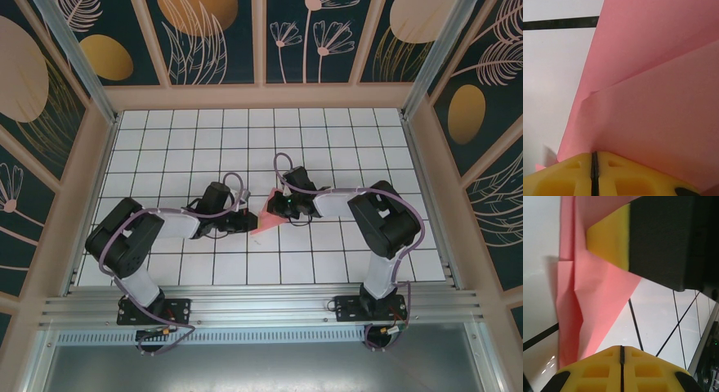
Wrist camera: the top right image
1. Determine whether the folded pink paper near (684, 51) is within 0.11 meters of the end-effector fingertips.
yes
